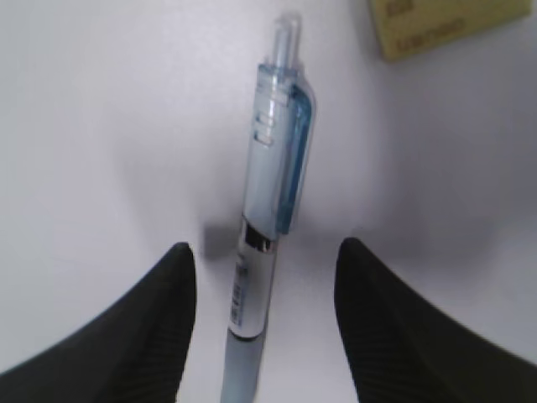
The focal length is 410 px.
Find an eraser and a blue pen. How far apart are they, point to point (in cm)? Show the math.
Eraser: at (413, 27), depth ≈ 9.2 cm
Blue pen: at (284, 107), depth ≈ 10.3 cm
Offset in the image plane ≈ 3.2 cm
Depth offset = 10.3 - 9.2 = 1.1 cm
Distance = √(offset in the image plane² + depth offset²) = √(3.2² + 1.1²) = 3.4 cm
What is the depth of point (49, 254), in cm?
13.3
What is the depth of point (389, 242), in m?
0.122
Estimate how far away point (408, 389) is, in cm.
6.7
